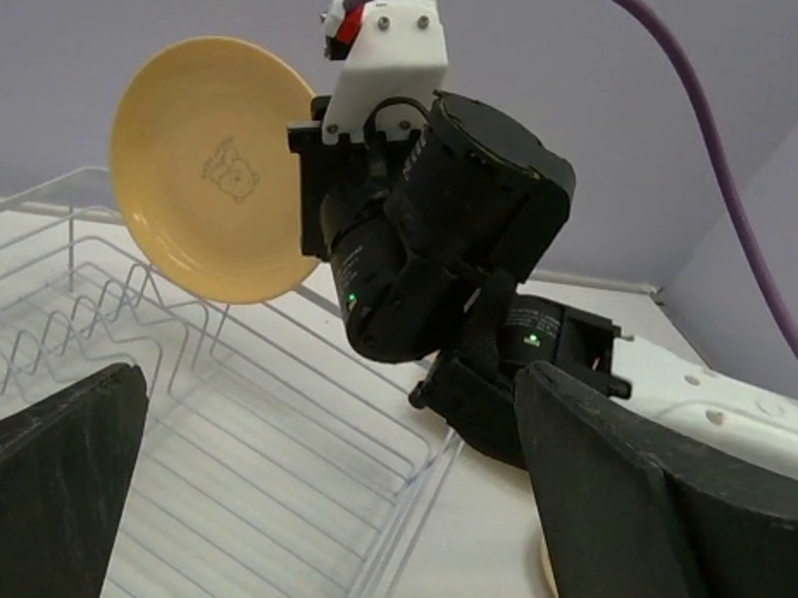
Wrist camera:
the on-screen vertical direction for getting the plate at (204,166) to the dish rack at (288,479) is down
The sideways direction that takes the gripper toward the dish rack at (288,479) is left.
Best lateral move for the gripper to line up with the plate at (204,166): left.
